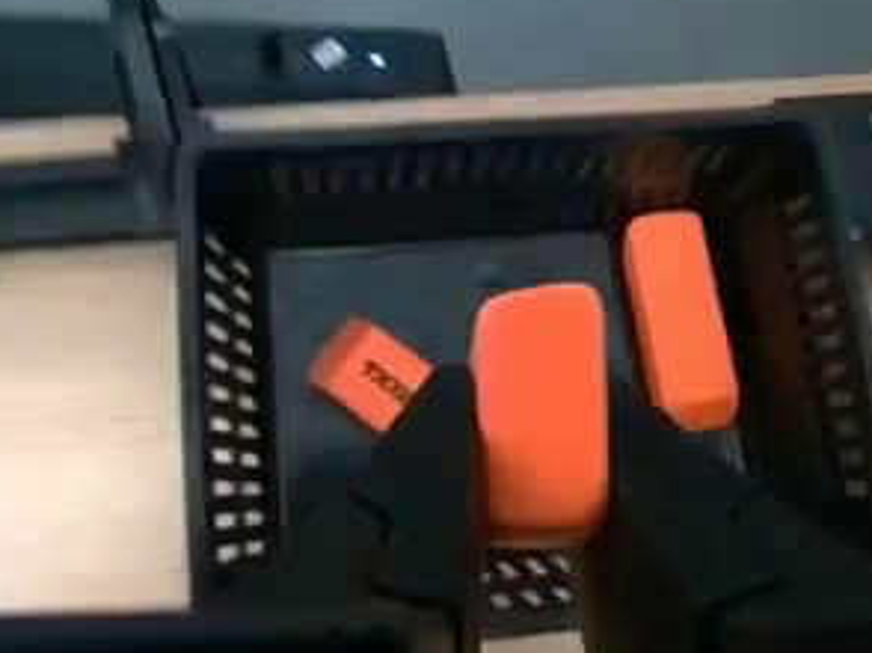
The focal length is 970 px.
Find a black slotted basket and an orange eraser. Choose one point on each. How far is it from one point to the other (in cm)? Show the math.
Black slotted basket: pixel (378, 224), depth ≈ 25.4 cm
Orange eraser: pixel (668, 265), depth ≈ 25.7 cm
Difference in the image plane ≈ 7.8 cm
Depth difference = 25.7 − 25.4 = 0.3 cm
Distance = √(difference in the image plane² + depth difference²) = √(7.8² + 0.3²) = 7.8 cm
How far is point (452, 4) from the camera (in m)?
1.179
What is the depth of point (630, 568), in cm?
7.5
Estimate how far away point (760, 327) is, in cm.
25.3
